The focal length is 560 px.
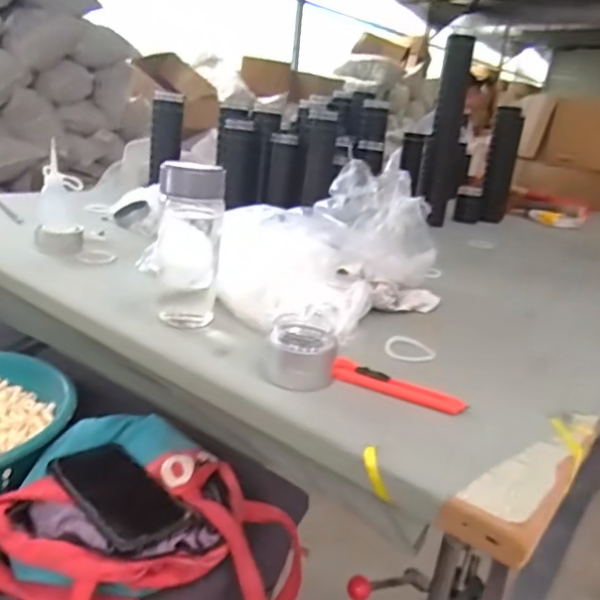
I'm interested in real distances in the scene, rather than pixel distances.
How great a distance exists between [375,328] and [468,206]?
96.6 centimetres

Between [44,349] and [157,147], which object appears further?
[157,147]

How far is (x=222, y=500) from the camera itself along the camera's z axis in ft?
1.908

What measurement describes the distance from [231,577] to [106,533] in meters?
0.133

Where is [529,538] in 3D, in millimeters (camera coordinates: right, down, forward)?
(153, 159, 371)

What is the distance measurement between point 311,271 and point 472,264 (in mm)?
498

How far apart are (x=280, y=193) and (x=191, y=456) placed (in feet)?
2.559

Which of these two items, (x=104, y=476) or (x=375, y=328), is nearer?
(x=104, y=476)

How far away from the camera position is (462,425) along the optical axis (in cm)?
49.5

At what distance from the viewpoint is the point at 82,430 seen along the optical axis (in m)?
0.616

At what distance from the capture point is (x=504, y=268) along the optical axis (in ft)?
3.403

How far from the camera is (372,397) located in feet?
1.722

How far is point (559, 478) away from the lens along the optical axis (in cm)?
43.5

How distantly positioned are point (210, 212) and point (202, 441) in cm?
38.8

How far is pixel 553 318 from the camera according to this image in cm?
80.7

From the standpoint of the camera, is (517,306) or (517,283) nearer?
(517,306)

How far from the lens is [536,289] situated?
0.927 metres

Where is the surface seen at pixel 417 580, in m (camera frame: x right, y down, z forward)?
(0.203, 0.483, 0.958)

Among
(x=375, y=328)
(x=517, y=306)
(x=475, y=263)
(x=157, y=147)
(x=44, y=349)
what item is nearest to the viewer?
(x=375, y=328)

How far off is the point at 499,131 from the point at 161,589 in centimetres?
142.7

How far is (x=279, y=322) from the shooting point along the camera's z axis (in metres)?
0.549

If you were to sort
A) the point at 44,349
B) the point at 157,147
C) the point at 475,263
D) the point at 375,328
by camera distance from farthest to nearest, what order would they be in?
the point at 157,147, the point at 475,263, the point at 44,349, the point at 375,328

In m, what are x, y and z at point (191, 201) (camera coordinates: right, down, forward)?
(-0.115, -0.105, 0.590)
